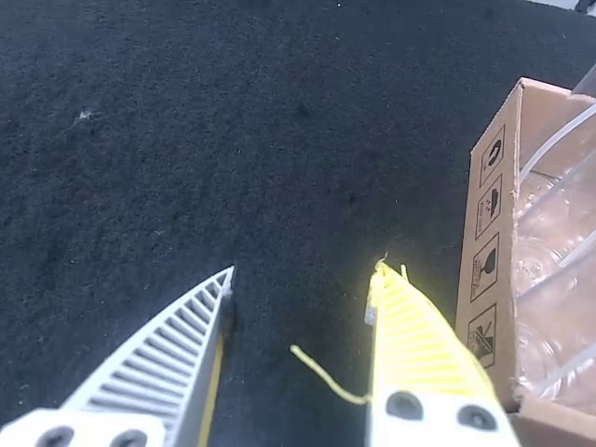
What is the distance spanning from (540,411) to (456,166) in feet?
0.488

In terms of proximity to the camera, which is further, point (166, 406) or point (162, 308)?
point (162, 308)

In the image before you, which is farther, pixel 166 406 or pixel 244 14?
pixel 244 14

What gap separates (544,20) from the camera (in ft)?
1.077

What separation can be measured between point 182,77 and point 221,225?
10.5 cm

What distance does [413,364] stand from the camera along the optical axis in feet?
0.308

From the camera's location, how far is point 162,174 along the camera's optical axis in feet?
0.702

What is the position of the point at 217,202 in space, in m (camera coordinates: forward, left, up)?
(0.209, 0.034, 0.008)

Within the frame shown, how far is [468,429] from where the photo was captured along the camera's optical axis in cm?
7.4

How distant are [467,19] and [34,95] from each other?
0.299 m

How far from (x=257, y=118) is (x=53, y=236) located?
0.396ft

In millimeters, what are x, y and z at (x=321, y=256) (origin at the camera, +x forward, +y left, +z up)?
(199, -16, -18)

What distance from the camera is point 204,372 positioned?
8.7cm

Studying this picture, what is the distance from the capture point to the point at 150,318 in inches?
6.88

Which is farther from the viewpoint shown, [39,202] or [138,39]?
[138,39]

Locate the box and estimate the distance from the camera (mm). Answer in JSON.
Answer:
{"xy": [489, 234], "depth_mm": 181}

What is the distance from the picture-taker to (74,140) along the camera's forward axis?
21.8 cm

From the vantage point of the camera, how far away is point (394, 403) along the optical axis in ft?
0.264
